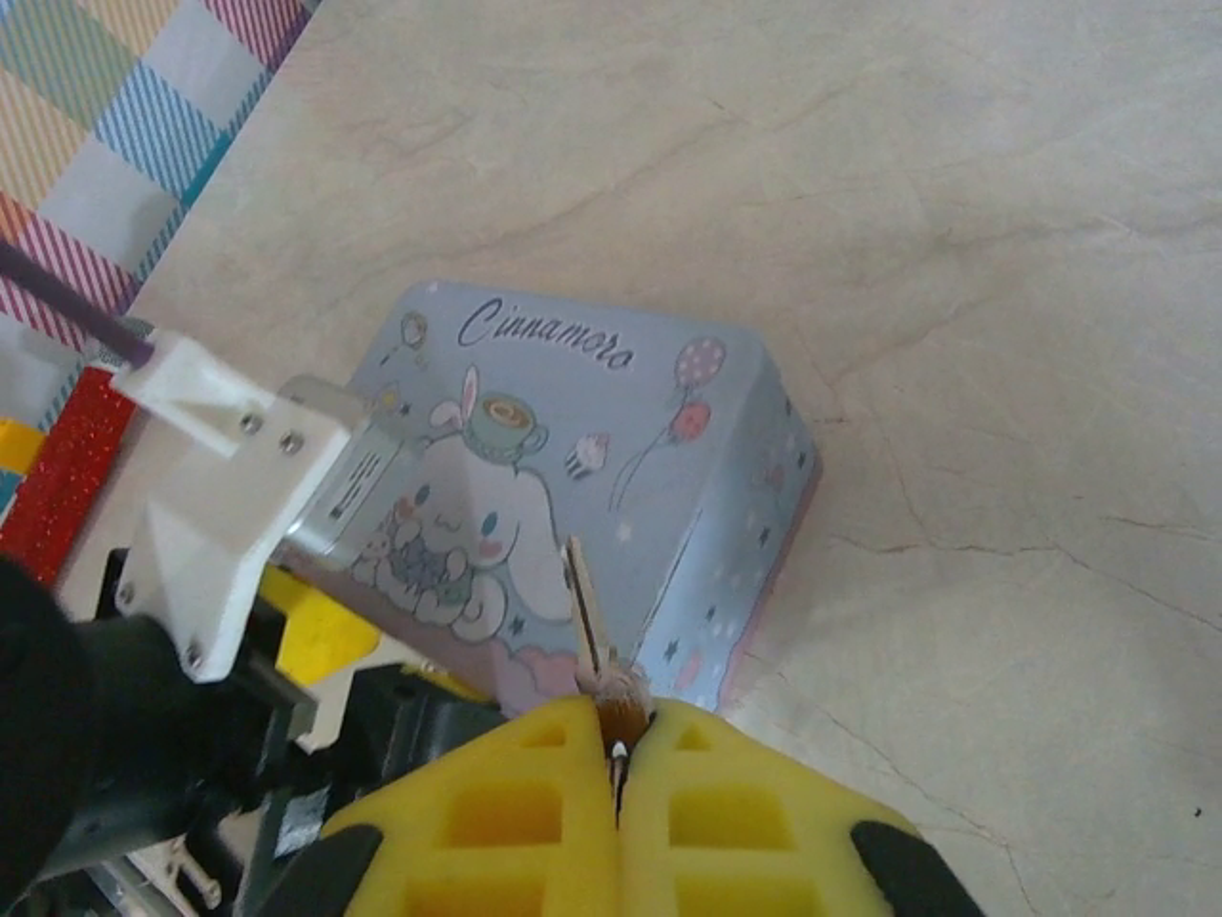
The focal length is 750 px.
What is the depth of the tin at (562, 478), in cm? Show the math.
Physical size ≈ 11.8 cm
Opposite edges: (470, 683), (638, 312)
Size in pixels = √((638 − 470)² + (683 − 312)²) = 407 px
Depth = focal length × physical size / size in pixels = 750 × 11.8 / 407 = 21.7 cm
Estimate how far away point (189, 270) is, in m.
0.600
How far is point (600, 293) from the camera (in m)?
0.370
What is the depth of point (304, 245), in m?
0.528
